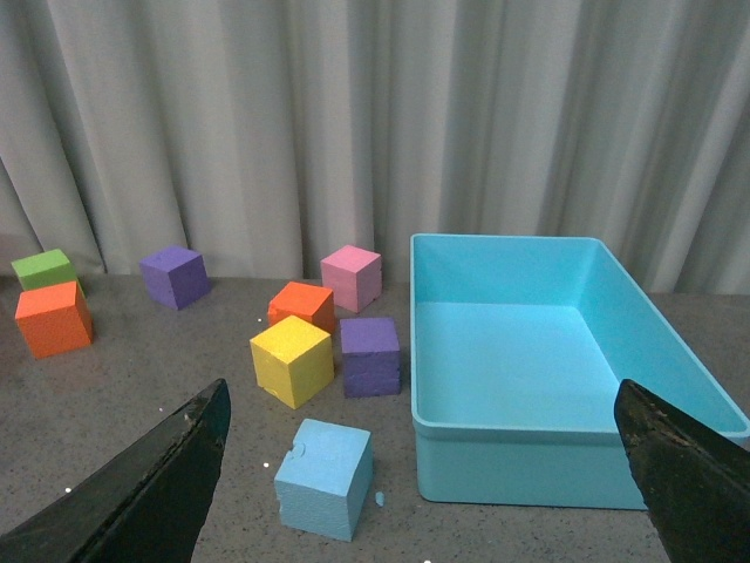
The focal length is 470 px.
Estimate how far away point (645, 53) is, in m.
0.567
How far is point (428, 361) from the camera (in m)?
0.542
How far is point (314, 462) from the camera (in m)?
0.358
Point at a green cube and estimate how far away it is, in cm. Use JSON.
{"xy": [48, 269], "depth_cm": 62.4}
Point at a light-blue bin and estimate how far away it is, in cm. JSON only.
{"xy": [532, 327], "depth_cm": 59.9}
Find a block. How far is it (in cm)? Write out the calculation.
Location: (324, 477)
Endpoints: (309, 532), (337, 425)
Size in pixels = sqrt((337 - 309)**2 + (532 - 425)**2) = 111 px
Real size ~ 8.3 cm
Depth = focal length * real size / size in pixels = 470 * 8.3 / 111 = 35.1 cm
